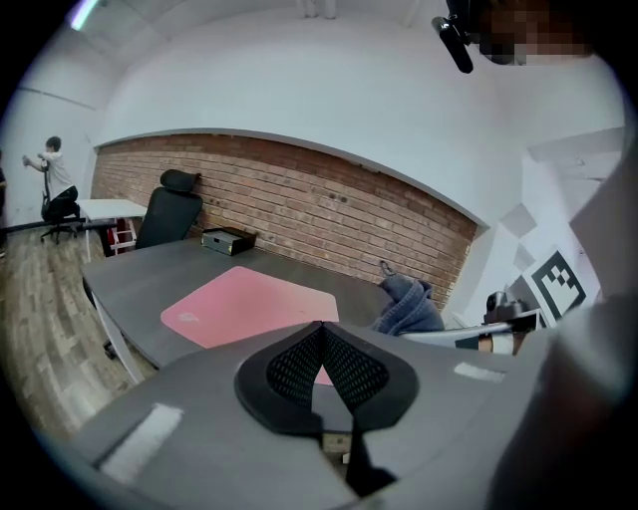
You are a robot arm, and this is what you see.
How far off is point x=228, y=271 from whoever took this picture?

The camera is 536 millimetres from point x=228, y=271.

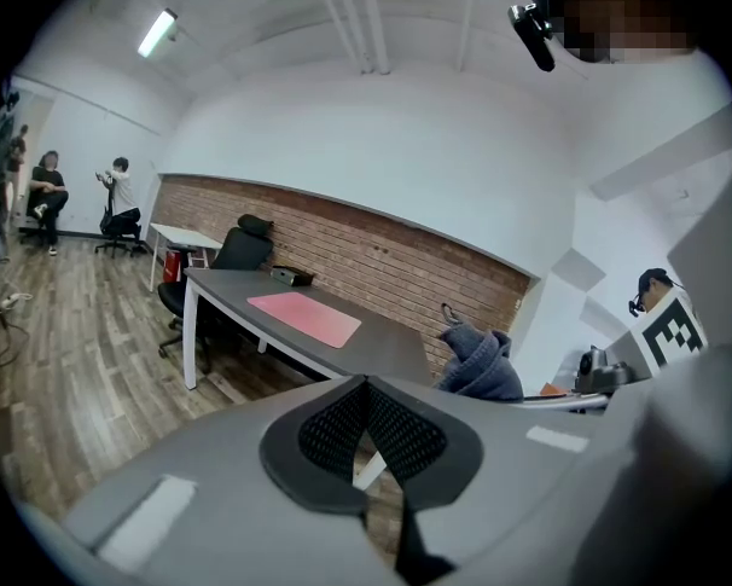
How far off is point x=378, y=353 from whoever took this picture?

The camera is 714 millimetres from point x=378, y=353.

